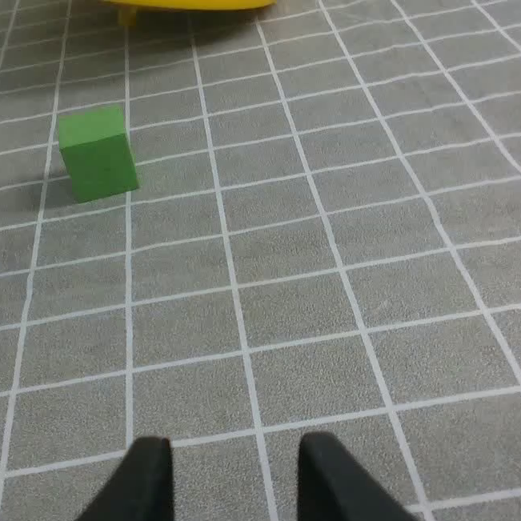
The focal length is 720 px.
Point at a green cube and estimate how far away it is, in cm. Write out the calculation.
Pixel: (89, 130)
Edge pixels: (86, 111), (106, 196)
Size in the image = √((106 - 86)² + (196 - 111)²) = 87 px
Actual size ≈ 4.8 cm
Distance = focal length · actual size / size in the image = 720 · 4.8 / 87 = 39.7 cm
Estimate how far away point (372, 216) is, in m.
0.352
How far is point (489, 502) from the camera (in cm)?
23.4
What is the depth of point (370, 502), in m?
0.091
